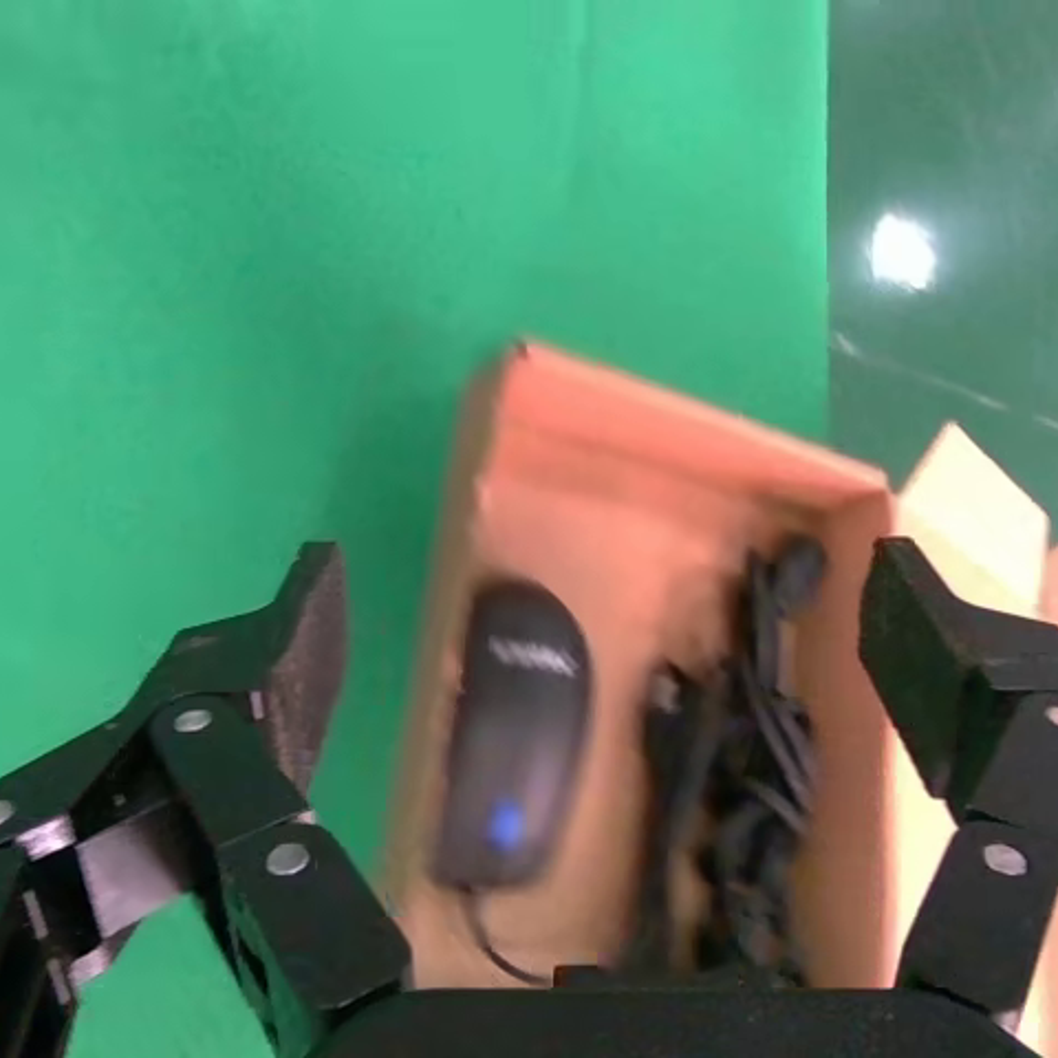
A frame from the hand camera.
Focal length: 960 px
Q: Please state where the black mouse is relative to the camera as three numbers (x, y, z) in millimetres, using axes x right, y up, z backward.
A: (-14, -61, -315)
